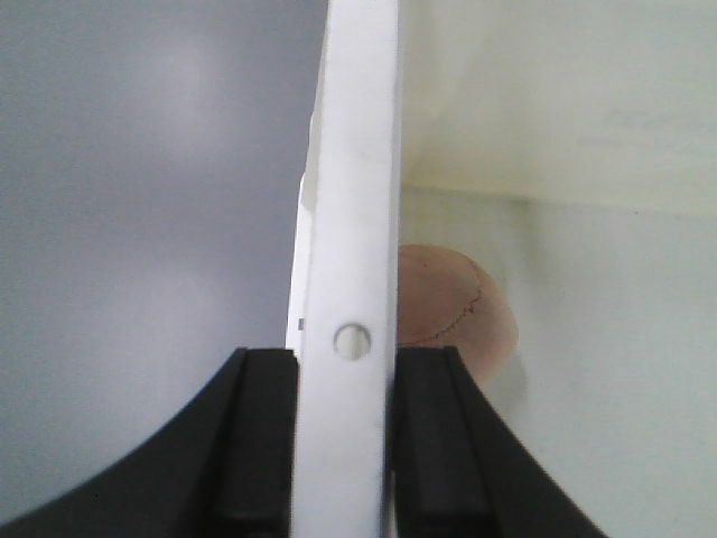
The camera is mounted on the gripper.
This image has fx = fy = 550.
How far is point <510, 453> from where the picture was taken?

Approximately 83 mm.

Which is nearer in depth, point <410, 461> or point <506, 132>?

Point <410, 461>.

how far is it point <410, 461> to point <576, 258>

Approximately 297 mm.

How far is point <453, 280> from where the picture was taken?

Approximately 274 mm.

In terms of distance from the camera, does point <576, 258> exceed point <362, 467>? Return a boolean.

True

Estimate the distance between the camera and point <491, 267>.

Approximately 335 mm.

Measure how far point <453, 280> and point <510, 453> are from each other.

Approximately 194 mm.

